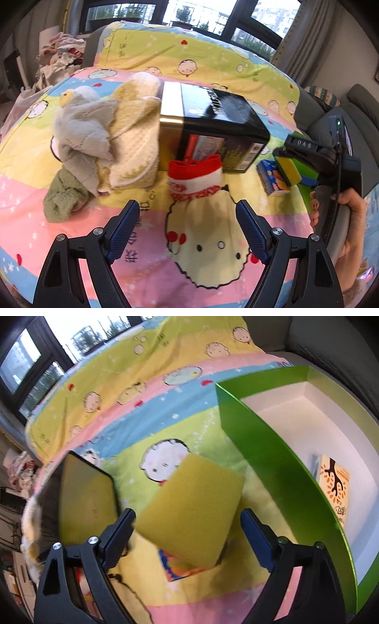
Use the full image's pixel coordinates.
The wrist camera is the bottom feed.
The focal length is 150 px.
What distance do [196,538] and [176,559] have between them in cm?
3.8

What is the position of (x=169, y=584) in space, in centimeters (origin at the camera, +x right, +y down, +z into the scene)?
(-2.3, 12.1, 12.0)

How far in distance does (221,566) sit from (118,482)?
0.181 meters

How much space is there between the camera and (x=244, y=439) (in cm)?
13.9

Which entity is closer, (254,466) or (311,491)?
(311,491)

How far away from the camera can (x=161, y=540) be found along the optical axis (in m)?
0.091

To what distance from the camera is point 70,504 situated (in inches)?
4.00

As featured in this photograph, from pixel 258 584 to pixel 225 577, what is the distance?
3.6cm

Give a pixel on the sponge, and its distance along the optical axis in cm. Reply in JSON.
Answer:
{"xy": [192, 512], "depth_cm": 10.3}

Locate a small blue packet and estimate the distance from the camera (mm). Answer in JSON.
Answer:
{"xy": [177, 569], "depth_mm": 105}

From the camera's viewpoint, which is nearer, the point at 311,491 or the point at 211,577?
the point at 311,491

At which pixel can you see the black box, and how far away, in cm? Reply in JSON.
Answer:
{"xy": [88, 501], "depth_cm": 13.0}

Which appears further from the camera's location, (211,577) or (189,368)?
(189,368)

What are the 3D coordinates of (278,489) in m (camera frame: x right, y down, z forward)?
(0.079, 0.016, 0.113)

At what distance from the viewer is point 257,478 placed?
0.148m

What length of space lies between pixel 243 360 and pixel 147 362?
27.7 centimetres

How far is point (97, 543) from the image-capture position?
6.2 centimetres

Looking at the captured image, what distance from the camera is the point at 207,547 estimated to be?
91 millimetres

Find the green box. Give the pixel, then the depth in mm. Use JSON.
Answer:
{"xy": [279, 470], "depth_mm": 99}

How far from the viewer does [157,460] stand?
0.658 ft

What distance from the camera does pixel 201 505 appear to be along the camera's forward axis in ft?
0.349
